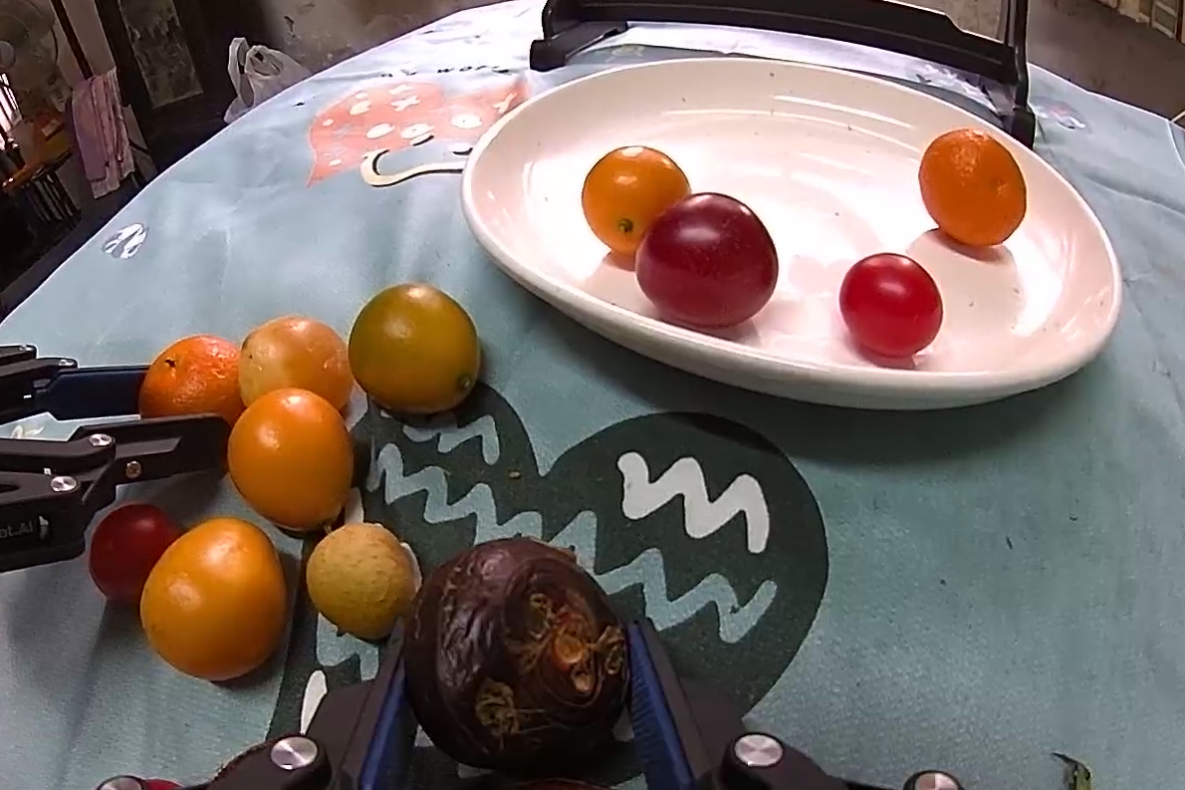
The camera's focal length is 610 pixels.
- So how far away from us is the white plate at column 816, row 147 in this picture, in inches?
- 9.4 in
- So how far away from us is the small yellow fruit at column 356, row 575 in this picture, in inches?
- 5.2 in
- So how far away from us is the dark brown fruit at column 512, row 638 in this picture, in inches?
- 4.0 in
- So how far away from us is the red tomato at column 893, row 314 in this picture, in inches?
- 5.4 in
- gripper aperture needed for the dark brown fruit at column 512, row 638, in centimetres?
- 4.0 cm
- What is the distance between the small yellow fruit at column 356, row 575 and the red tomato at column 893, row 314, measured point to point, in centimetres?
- 15.0 cm
